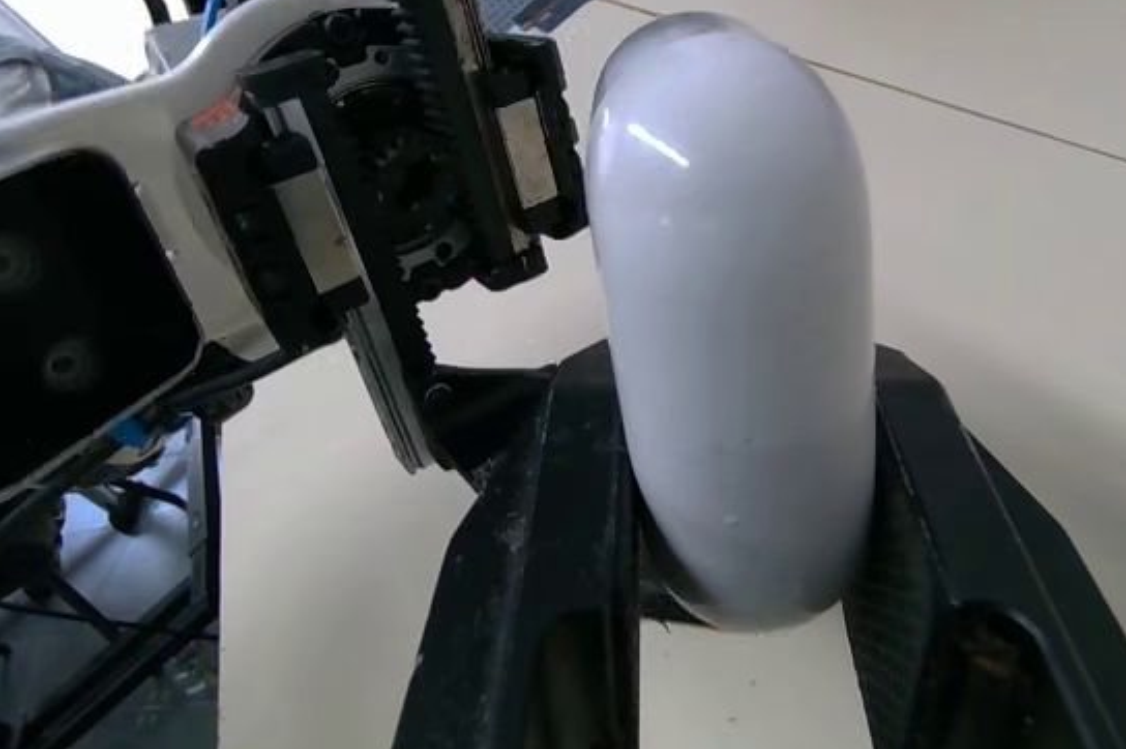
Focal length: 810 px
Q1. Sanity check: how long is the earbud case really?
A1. I'd say 2 in.

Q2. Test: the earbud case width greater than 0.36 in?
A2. Yes.

